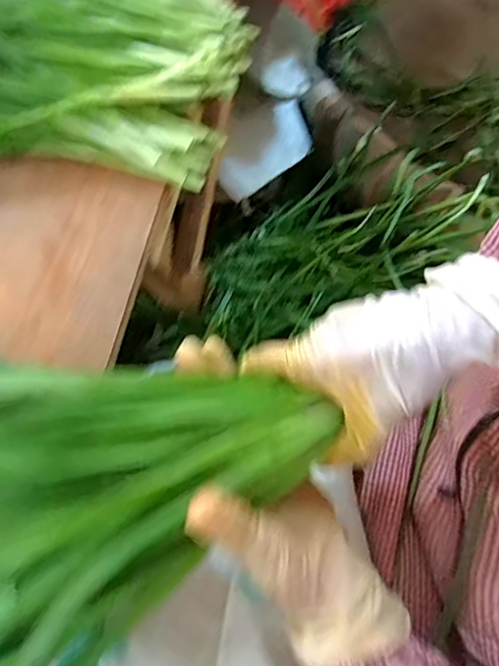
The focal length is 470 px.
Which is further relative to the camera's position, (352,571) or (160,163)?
(160,163)

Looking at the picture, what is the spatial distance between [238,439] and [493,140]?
2.687 feet

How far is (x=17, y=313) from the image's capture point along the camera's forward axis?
1.138 ft

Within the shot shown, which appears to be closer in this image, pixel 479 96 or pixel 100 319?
pixel 100 319

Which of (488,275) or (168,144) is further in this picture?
(168,144)

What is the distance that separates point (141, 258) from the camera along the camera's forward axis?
353mm

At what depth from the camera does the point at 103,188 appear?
0.354 m

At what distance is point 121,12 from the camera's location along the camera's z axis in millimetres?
352

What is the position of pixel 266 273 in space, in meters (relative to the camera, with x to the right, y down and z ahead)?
(0.024, -0.084, 0.639)

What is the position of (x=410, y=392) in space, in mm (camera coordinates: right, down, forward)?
(84, 30, 242)

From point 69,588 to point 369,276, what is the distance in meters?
0.429

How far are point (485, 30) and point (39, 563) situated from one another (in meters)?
1.127

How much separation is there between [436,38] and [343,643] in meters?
1.081

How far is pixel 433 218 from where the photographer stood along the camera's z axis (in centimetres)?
52.3

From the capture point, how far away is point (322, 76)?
0.722 m

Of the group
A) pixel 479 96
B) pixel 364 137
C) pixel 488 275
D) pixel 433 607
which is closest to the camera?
pixel 488 275

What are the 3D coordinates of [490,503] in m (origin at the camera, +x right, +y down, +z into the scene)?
(0.157, 0.110, 0.307)

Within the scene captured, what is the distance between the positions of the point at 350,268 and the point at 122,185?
1.053 feet

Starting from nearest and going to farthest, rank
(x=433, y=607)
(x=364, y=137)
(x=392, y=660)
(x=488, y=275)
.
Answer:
(x=488, y=275), (x=392, y=660), (x=433, y=607), (x=364, y=137)

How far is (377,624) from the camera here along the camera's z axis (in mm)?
262

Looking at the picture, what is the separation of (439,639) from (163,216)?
360 millimetres

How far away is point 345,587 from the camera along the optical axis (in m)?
0.262

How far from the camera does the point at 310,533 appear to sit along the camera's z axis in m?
0.266
